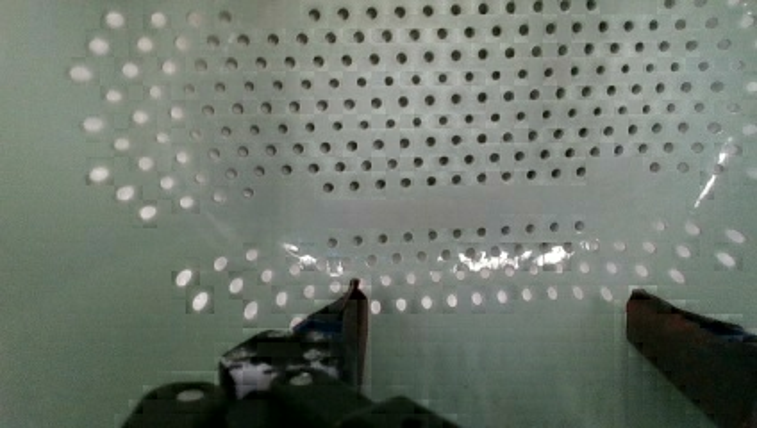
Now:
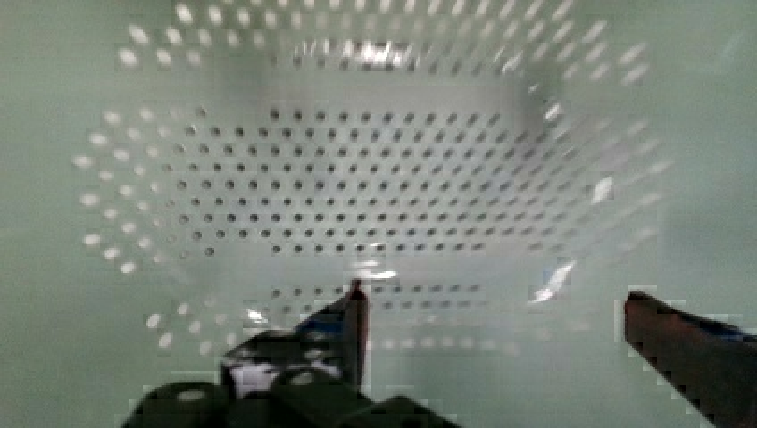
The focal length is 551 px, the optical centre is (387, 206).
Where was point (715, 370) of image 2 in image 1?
on the gripper
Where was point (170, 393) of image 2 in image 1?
on the gripper
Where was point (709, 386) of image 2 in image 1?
on the gripper
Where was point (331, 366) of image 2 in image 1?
on the gripper
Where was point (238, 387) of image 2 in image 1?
on the gripper
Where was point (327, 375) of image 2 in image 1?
on the gripper
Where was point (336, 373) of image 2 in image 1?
on the gripper
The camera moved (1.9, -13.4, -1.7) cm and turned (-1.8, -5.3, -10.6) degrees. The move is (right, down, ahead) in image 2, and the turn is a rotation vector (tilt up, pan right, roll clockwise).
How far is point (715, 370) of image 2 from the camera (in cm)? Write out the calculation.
Match in image 1: it moves with the camera, so can't triangulate
Depth by eye: about 12.7 cm
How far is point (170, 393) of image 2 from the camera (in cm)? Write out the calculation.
Match in image 1: it moves with the camera, so can't triangulate
Depth by eye: about 9.8 cm
